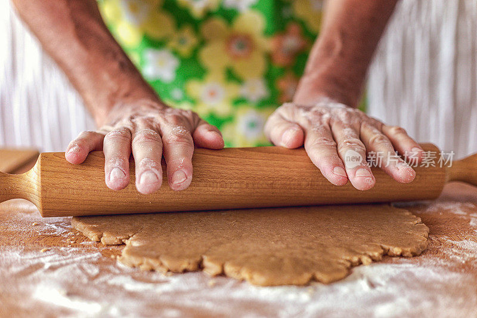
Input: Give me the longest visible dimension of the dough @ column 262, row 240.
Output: 24.0 centimetres
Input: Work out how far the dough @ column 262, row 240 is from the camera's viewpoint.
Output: 40.9 centimetres
